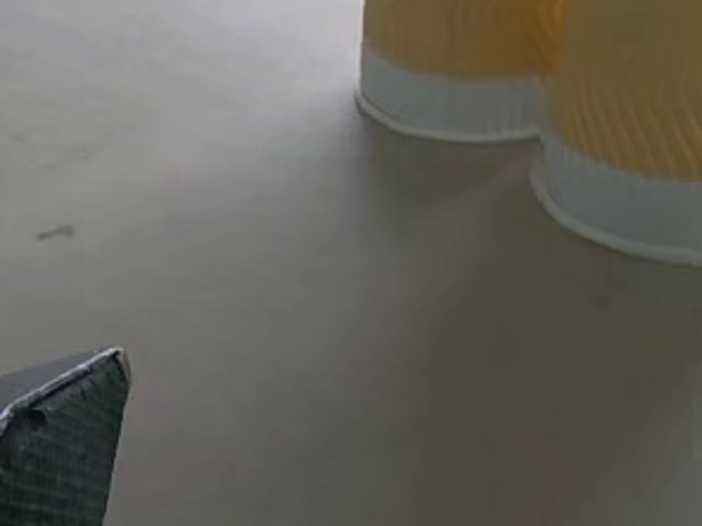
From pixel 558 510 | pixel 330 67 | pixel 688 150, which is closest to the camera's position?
pixel 558 510

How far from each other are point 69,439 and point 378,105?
0.20 metres

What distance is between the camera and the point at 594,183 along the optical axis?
21.5 cm

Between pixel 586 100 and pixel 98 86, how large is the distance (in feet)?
0.55

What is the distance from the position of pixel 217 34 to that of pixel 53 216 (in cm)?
12.1

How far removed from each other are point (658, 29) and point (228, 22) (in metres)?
0.19

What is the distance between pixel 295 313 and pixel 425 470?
0.05m

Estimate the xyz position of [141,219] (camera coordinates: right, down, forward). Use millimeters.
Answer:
(-53, -11, 240)

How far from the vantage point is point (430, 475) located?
0.525 feet

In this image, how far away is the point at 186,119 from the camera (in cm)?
28.5

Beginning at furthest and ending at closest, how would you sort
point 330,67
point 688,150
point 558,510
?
point 330,67 → point 688,150 → point 558,510

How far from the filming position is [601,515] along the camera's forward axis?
0.15m

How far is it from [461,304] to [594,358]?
3.0 cm

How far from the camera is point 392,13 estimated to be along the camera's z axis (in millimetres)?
254

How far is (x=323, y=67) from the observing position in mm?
308

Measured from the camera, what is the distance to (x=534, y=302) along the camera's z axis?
196mm

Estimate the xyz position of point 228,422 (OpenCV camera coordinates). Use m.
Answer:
(-0.022, 0.030, 0.174)

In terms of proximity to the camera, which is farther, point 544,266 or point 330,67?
point 330,67

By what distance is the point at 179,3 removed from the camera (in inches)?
14.44

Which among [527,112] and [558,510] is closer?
[558,510]

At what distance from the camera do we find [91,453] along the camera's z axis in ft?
0.29

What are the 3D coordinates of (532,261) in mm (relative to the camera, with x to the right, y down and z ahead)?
(41, 0, 210)

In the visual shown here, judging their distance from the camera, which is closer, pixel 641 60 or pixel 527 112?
pixel 641 60
